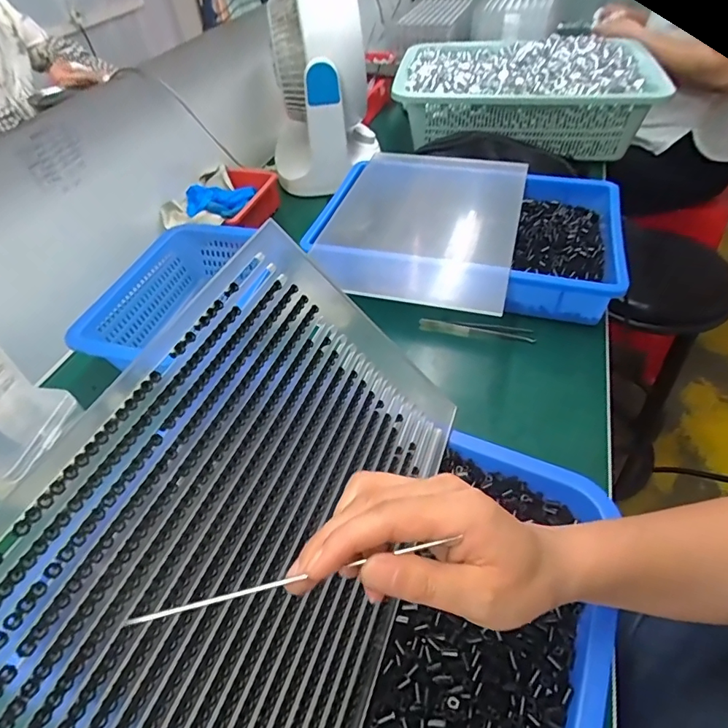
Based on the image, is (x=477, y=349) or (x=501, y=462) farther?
(x=477, y=349)

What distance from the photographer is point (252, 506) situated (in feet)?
0.896

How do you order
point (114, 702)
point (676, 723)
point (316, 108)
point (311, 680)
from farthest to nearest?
point (316, 108), point (676, 723), point (311, 680), point (114, 702)

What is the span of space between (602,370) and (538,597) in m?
0.324

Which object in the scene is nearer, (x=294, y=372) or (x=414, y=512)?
(x=414, y=512)

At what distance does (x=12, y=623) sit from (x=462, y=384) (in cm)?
40.7

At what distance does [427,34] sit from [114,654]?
1630mm

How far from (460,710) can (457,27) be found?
1.604 meters

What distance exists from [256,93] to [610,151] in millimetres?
626

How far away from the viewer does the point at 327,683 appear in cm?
27.2

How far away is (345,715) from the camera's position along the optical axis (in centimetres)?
27.3

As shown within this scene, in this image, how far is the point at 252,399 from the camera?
29.5 centimetres

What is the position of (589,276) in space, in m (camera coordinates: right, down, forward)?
(0.269, -0.105, 0.574)

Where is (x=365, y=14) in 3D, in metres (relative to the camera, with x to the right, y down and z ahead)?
(0.005, -0.934, 1.288)

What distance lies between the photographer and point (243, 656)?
0.244 metres

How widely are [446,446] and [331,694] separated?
20.0cm

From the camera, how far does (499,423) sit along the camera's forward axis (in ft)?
1.560

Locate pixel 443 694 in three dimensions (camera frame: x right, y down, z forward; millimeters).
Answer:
(48, 199, 291)

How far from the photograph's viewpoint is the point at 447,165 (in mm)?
704

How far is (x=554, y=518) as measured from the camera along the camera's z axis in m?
0.380

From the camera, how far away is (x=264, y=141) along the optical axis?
929 millimetres

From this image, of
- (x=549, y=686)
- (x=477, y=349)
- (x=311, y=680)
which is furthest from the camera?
(x=477, y=349)

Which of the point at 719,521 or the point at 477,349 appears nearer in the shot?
the point at 719,521
